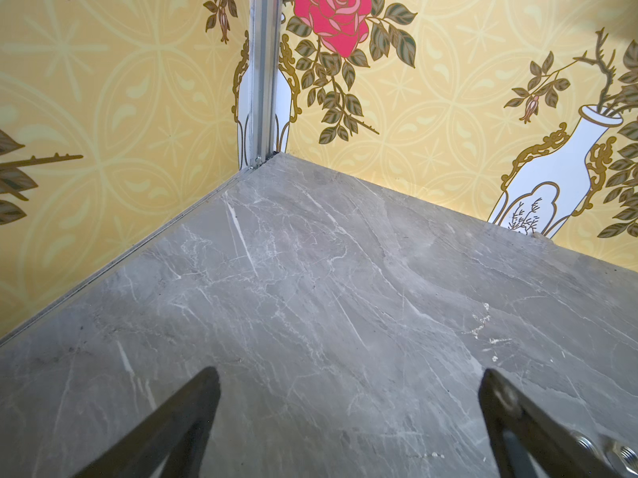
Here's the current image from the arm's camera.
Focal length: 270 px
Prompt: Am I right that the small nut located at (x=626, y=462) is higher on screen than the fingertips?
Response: No.

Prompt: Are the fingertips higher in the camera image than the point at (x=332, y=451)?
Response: Yes.

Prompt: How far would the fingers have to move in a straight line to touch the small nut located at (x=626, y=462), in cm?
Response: 27.6 cm.

